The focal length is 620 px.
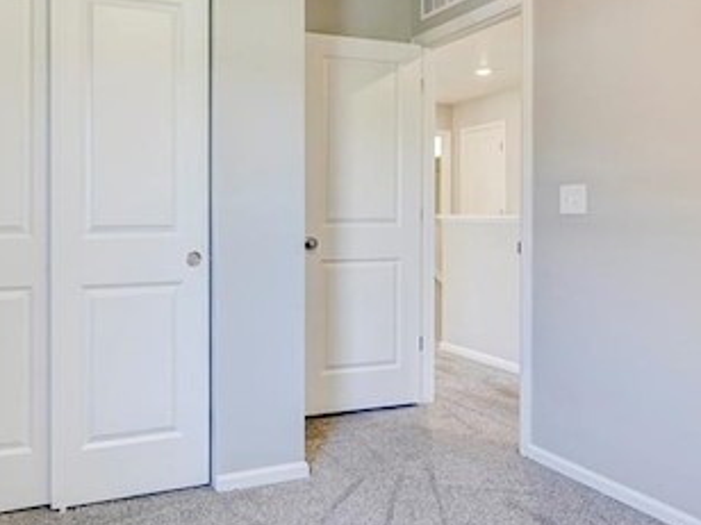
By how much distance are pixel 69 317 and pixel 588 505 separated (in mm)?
2103

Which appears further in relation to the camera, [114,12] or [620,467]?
[620,467]

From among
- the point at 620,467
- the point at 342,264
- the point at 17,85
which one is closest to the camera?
the point at 17,85

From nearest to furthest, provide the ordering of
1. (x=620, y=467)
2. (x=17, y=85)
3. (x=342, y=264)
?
(x=17, y=85)
(x=620, y=467)
(x=342, y=264)

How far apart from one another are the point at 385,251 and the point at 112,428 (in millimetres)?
1896

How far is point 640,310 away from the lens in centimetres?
264

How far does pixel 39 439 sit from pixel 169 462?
0.52 m

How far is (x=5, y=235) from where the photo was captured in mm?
2068

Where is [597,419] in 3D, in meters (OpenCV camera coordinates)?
(0.97, 0.64, 2.82)

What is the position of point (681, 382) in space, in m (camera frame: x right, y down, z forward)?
(1.14, 0.42, 2.52)

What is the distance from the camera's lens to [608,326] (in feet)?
9.07

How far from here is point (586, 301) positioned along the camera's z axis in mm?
2847

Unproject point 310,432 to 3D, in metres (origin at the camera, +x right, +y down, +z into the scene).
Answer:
(-0.24, 0.88, 3.26)

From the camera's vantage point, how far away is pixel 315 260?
3449mm

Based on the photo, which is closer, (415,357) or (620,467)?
(620,467)

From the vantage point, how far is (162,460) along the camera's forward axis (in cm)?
241

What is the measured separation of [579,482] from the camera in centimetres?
286

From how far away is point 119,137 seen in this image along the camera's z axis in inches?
88.6

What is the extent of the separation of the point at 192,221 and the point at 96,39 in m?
0.79

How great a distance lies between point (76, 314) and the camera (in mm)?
2200

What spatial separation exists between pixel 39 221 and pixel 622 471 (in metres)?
2.45

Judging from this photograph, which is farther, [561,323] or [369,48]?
[369,48]

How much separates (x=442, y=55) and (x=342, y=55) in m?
1.91
